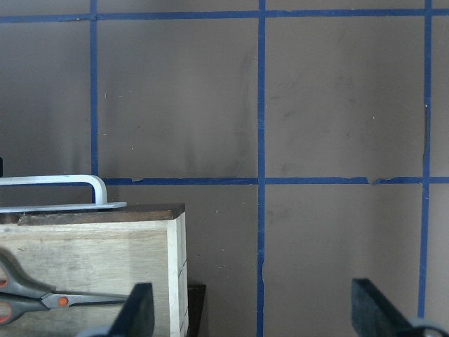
Tell me the sideways offset of the scissors at pixel (22,295) relative to the end effector. left by 23.9cm
how far in front of the tool tip is the scissors at pixel (22,295), along the approach 18.7cm
sideways move needed to align with the handle at pixel (12,307)? left by 24.9cm
How far is the handle at pixel (12,307) in front of your fingers, counting only the direction they point? 18.4cm
